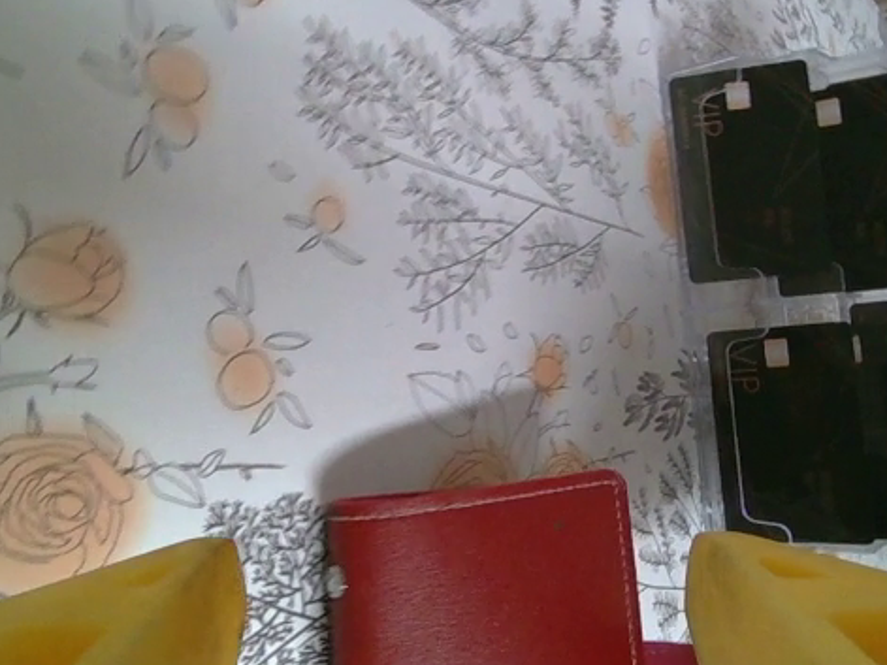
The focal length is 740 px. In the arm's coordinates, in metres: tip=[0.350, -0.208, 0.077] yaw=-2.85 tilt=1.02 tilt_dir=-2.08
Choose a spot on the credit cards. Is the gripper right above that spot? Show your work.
Credit cards: at (825, 430)
Where the gripper would land: (195, 529)
Error right in the picture: about 0.237 m
Error up in the picture: about 0.017 m
Picture right, in the arm's axes = (cos(yaw), sin(yaw)) = (cos(-2.85), sin(-2.85)) = (-0.958, -0.287)
Picture up, in the arm's axes = (-sin(yaw), cos(yaw)) = (0.287, -0.958)
Move = error right * picture right + error up * picture up = 0.237 * (-0.958, -0.287) + 0.017 * (0.287, -0.958) = (-0.222, -0.084) m
Goal = tip + move = (0.350, -0.208) + (-0.222, -0.084) = (0.128, -0.292) m
Distance to move = sqrt((-0.222)^2 + (-0.084)^2) = 0.237 m
Lined up (within 0.02 m)? 0.237 >= 0.02, so no
